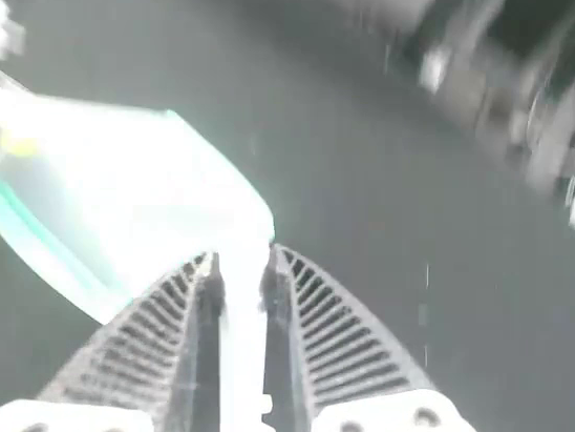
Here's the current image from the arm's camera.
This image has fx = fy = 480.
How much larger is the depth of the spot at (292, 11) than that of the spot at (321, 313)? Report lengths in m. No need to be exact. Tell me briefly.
Something like 0.38 m.
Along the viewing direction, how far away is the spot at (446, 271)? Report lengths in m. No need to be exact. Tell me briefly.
Depth: 0.41 m.
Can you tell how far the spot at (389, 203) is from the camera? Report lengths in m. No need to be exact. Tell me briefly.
I'd say 0.42 m.
